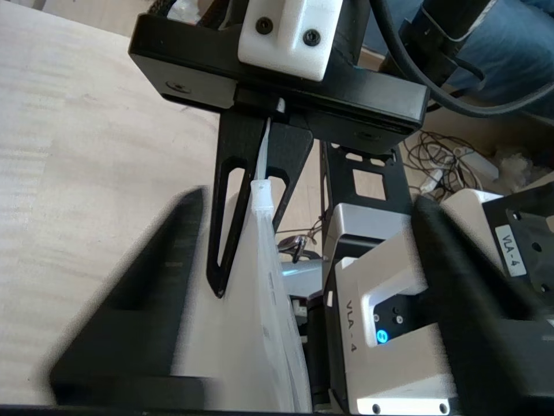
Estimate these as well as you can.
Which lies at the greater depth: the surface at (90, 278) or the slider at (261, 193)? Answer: surface at (90, 278)
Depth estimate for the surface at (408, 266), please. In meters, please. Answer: 0.381
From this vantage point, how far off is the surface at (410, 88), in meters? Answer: 0.143
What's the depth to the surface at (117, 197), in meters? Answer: 0.260
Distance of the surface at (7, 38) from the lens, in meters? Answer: 0.287
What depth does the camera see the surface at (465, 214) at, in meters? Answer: 0.315
